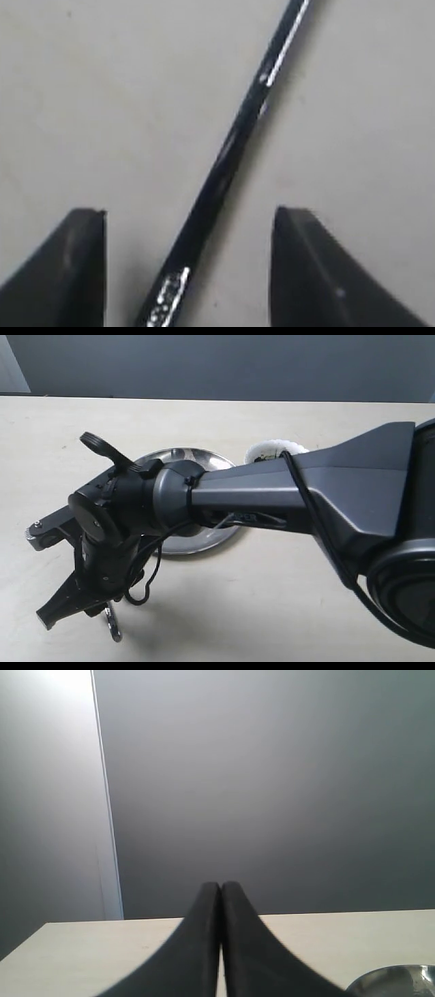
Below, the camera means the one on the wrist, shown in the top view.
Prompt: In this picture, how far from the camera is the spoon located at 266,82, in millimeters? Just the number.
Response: 134

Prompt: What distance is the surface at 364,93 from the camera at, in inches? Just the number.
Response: 5.2

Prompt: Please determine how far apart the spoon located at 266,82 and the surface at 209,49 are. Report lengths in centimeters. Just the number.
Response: 1.3

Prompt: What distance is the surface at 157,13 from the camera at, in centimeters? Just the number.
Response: 13.3

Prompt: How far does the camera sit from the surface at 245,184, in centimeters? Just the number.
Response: 13.9

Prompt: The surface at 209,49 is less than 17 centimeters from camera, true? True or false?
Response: True.

